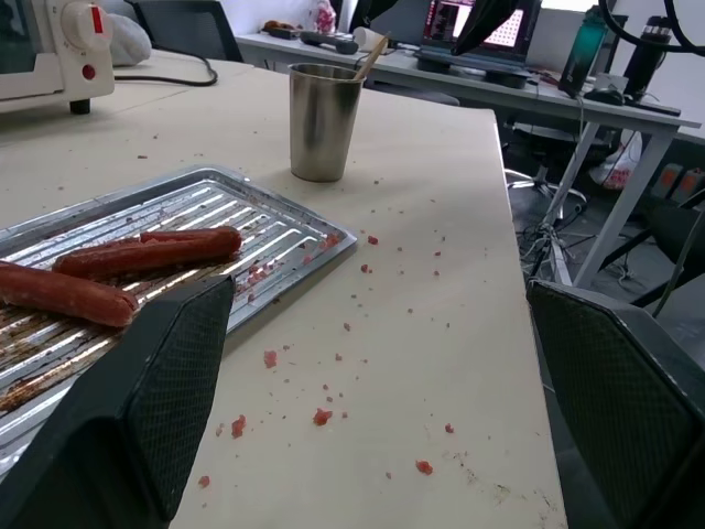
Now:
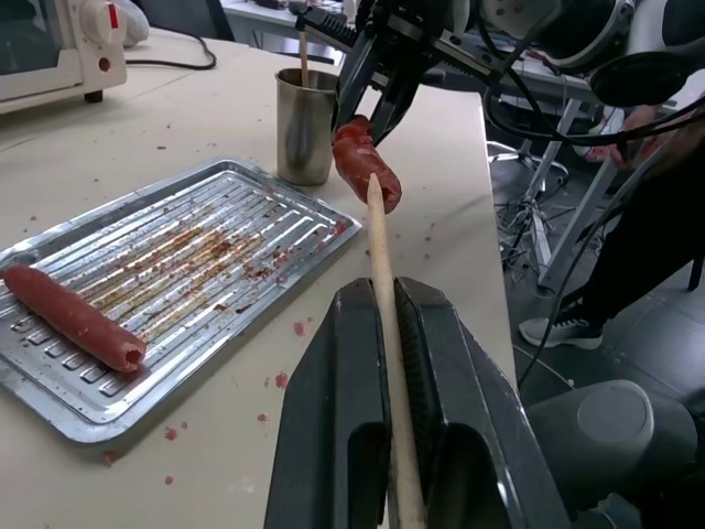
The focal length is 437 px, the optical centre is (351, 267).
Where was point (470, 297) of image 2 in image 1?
[488, 322]
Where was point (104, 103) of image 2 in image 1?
[91, 114]
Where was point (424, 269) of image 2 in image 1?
[432, 289]
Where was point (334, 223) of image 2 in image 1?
[325, 236]
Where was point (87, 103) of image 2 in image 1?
[73, 113]
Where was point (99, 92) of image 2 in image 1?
[84, 101]
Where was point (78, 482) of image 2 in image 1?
out of view
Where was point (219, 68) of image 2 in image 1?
[220, 85]
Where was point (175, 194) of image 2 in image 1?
[143, 203]
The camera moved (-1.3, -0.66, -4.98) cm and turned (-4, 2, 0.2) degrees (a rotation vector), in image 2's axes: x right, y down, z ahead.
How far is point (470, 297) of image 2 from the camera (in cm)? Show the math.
Match in image 1: (488, 322)
Lens distortion: small
With the camera's turn undone = (488, 322) rotated by (4, -2, -0.2) degrees = (471, 290)
Disparity in y = 290 - 297 = -7 px, too small to triangulate
Estimated depth ≈ 29.2 cm
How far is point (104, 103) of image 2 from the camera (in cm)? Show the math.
Match in image 1: (91, 114)
Lens distortion: small
With the camera's turn undone = (91, 114) rotated by (4, -2, -0.2) degrees = (62, 76)
Disparity in x = 62 - 104 = -42 px
Pixels from centre = 62 - 351 = -289 px
Depth = (focal length * move right - pixels from centre * move ahead) / disparity = (437 * (-1.3) - (-289) * (-4.98)) / (-42) = (-568.1 - 1439.22) / (-42) = -2007.32 / (-42) = 47.8 cm
